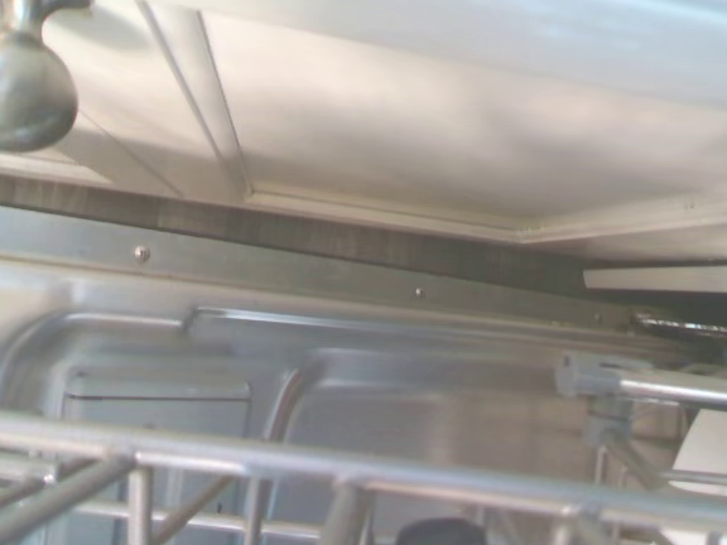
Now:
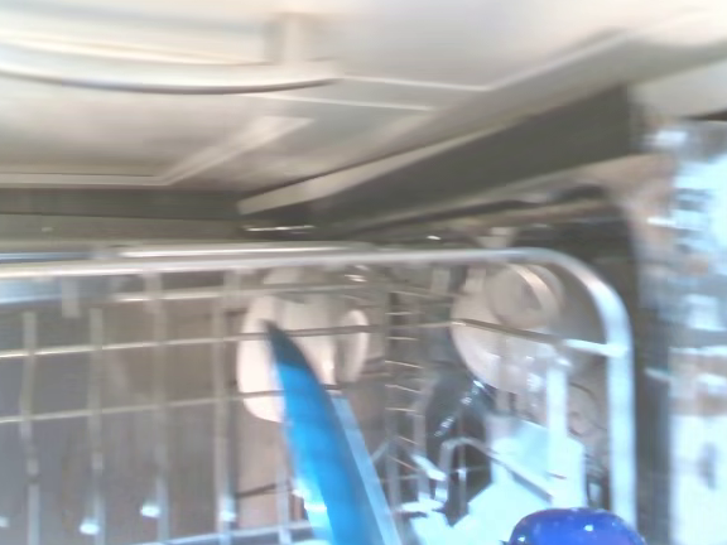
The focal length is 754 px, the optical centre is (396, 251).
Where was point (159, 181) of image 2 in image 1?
[522, 236]
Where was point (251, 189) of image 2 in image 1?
[619, 260]
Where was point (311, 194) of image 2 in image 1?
out of view
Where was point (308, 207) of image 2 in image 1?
out of view
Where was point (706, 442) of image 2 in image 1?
out of view
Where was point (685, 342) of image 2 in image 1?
out of view
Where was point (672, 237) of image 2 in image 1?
out of view
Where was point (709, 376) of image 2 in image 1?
out of view
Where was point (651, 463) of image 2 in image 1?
out of view
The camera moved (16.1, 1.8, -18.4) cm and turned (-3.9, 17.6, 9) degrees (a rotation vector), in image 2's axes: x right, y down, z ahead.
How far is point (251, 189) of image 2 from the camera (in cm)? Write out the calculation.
Same point in image 1: (619, 260)
Lens distortion: small
With the camera's turn undone = (619, 260) rotated by (3.9, -17.6, -9) degrees = (377, 193)
Shift in x = 377 - 251 = 126 px
Pixels from centre = 377 - 396 = -19 px
Depth = (focal length * move right - pixels from centre * move ahead) / shift = (754 * 16.1 - (-19) * (-18.4)) / 126 = (12139.4 - 349.6) / 126 = 11789.8 / 126 = 93.6 cm
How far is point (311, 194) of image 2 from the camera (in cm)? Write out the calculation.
Same point in image 1: out of view, so can't triangulate
Depth ~ 76.5 cm
